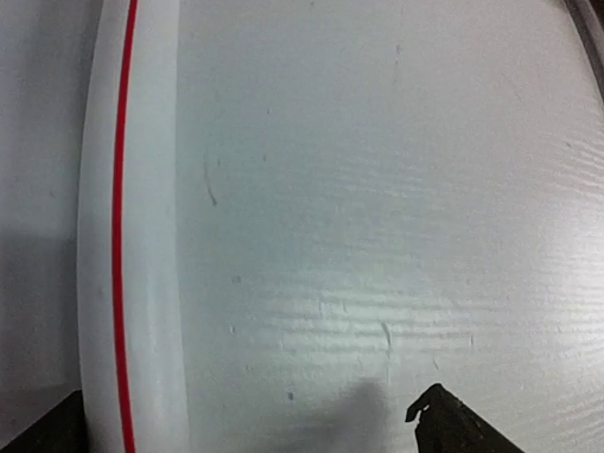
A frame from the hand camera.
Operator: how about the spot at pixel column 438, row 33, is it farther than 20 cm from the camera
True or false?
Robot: false
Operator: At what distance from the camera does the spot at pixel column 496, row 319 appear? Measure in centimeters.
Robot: 13.0 cm
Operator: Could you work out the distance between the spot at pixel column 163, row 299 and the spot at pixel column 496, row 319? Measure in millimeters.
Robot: 110 mm
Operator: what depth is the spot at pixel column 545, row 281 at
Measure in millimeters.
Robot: 141 mm
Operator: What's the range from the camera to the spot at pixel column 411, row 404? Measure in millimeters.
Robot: 115 mm
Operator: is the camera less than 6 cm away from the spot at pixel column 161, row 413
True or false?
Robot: false
